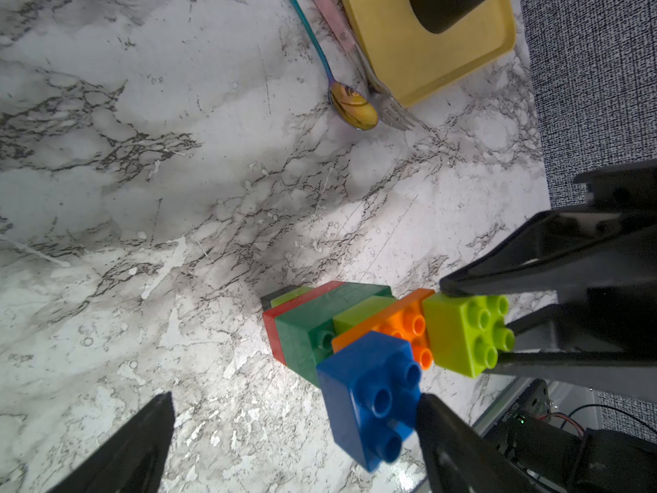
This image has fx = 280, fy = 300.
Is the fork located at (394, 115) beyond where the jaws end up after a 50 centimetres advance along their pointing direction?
no
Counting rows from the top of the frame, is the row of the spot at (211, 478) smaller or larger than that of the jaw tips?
larger
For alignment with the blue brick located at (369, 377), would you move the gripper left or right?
right
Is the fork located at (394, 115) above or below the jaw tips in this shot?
above
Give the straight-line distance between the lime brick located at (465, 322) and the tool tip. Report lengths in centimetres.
7.9
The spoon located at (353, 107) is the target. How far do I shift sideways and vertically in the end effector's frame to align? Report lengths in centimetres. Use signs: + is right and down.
[5.8, -8.5]
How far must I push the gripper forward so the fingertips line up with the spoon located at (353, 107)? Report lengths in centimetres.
21.4
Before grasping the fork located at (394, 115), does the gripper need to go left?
no
